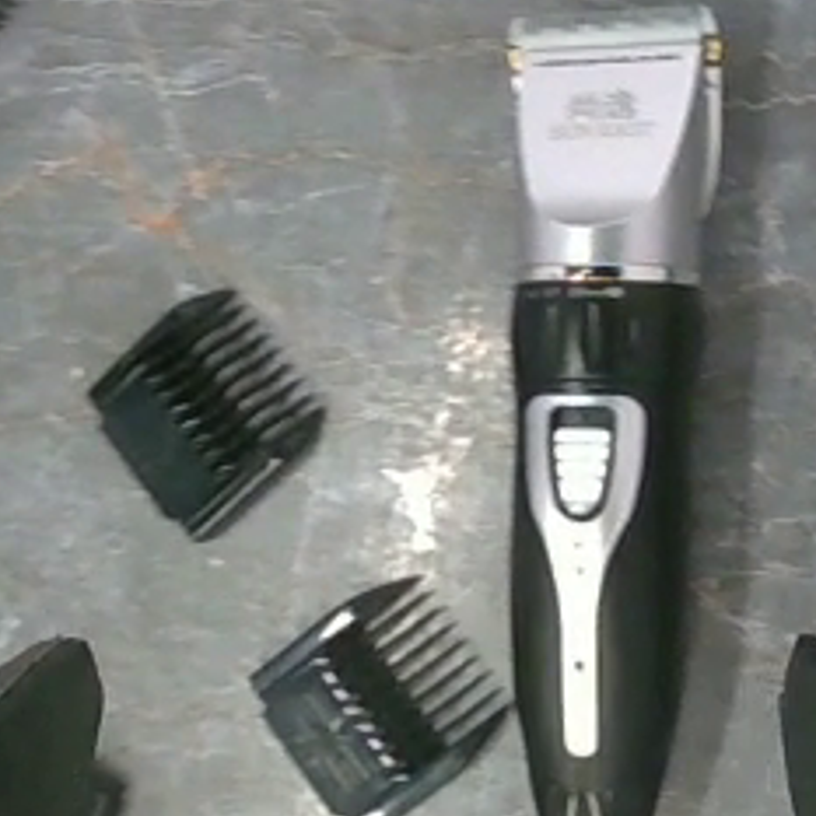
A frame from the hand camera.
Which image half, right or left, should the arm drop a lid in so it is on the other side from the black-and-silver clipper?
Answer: left
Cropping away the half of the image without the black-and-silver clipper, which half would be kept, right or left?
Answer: right
